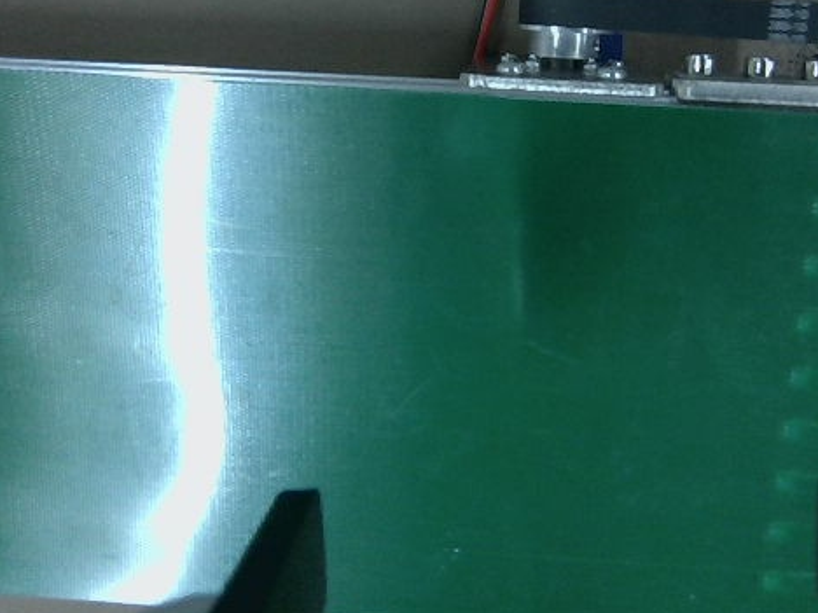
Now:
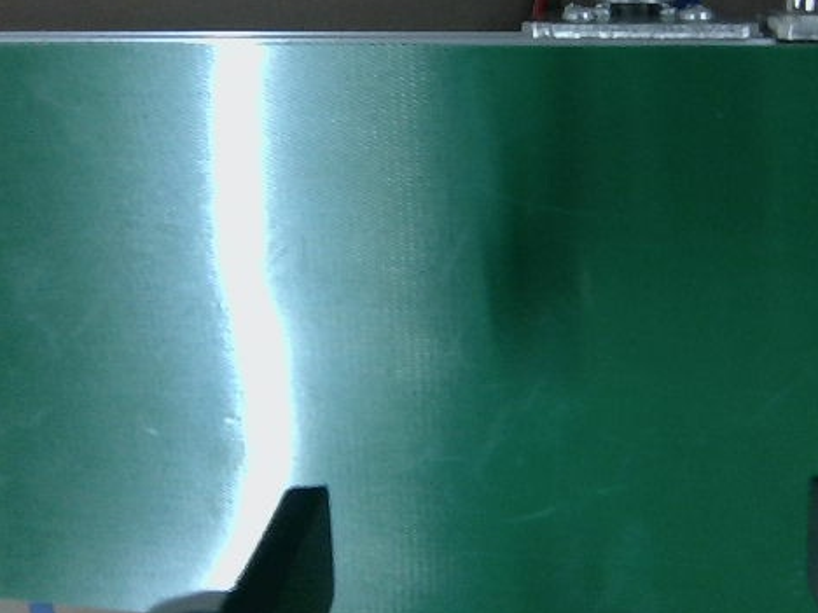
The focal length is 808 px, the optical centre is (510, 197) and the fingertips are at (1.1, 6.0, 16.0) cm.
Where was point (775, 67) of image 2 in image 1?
[676, 122]
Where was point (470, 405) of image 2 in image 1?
[406, 411]
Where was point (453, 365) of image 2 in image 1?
[390, 374]
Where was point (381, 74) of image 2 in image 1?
[329, 111]
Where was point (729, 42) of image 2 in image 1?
[637, 100]
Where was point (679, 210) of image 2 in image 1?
[591, 243]
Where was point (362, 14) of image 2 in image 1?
[315, 53]
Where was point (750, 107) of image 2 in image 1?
[653, 156]
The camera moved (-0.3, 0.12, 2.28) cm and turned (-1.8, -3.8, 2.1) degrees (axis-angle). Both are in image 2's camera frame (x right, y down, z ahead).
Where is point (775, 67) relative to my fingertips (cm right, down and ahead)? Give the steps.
Match in image 1: (676, 122)
Lens distortion: small
Corrected for the turn = (676, 122) rotated by (1.8, 3.8, -2.1) degrees = (730, 88)
Parallax in x = 730 - 775 = -45 px
Pixels from centre = 730 - 510 = 220 px
Depth = (focal length · move right - pixels from centre · move ahead) / parallax = (808 · (-0.3) - 220 · 2.28) / (-45) = (-242.4 - 501.6) / (-45) = -744 / (-45) = 16.5 cm
Right of the camera = (x - centre x) · depth / focal length = (775 - 510) · 16.5 / 808 = 5.4 cm
Down from the camera = (y - centre y) · depth / focal length = (67 - 197) · 16.5 / 808 = -2.7 cm
Offset = (right, down, depth) - fingertips = (5.4, -2.7, 16.5) - (1.1, 6.0, 16.0) = (4.3, -8.7, 0.5) cm
If I closed now, would that point be between the fingertips? no
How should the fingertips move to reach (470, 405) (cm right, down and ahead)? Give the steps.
Match in image 1: (406, 411)
Lens distortion: small, but the parallax is too slight for a reliable depth
Depth ≈ 19.4 cm
Right of the camera = (x - centre x) · depth / focal length = (470 - 510) · 19.4 / 808 = -1.0 cm
Down from the camera = (y - centre y) · depth / focal length = (405 - 197) · 19.4 / 808 = 5.0 cm
Offset = (right, down, depth) - fingertips = (-1.0, 5.0, 19.4) - (1.1, 6.0, 16.0) = (-2.1, -1.0, 3.4) cm
If I closed now, would that point be between the fingertips? no
